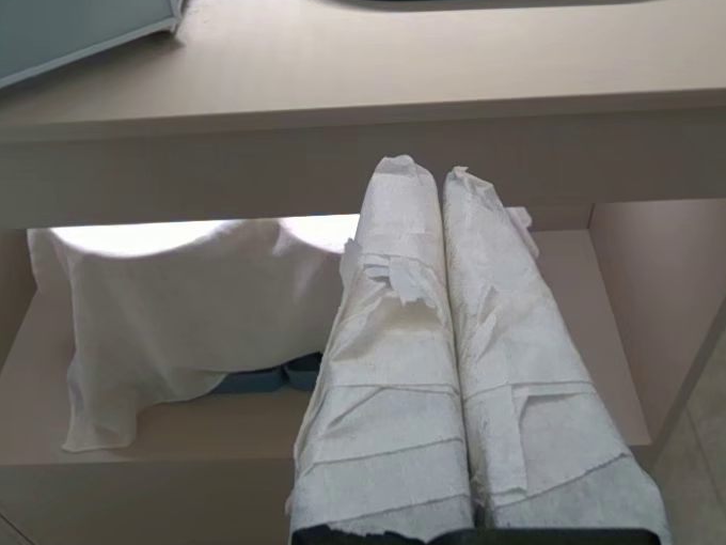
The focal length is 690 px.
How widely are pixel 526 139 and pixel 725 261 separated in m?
0.25

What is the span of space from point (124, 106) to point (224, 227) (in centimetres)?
27.3

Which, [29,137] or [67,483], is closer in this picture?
[29,137]

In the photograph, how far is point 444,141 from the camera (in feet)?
1.49

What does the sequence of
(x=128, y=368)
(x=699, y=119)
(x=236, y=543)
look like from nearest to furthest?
1. (x=699, y=119)
2. (x=128, y=368)
3. (x=236, y=543)

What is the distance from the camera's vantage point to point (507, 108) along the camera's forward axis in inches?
17.03

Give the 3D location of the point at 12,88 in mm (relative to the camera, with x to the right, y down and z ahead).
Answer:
(-237, -125, 472)

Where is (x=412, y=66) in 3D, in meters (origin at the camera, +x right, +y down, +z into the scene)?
(0.033, -0.136, 0.456)

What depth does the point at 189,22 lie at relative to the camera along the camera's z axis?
510 mm

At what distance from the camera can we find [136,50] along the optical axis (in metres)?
0.49

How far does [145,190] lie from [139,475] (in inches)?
19.03

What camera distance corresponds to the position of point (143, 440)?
2.761 ft

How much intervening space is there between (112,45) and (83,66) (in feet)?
0.08

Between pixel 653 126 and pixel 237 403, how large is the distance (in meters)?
0.59

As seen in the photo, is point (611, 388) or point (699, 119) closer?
point (699, 119)

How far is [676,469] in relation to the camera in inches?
46.10

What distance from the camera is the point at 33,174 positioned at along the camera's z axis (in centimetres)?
47.6

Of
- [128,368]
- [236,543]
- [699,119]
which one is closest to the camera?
[699,119]

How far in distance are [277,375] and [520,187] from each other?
455 mm

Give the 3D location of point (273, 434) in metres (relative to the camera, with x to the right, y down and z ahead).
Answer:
(-0.105, 0.189, 0.836)

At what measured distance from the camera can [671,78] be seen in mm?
430

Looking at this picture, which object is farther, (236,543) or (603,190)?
(236,543)

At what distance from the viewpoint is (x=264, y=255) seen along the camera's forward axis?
0.72 metres
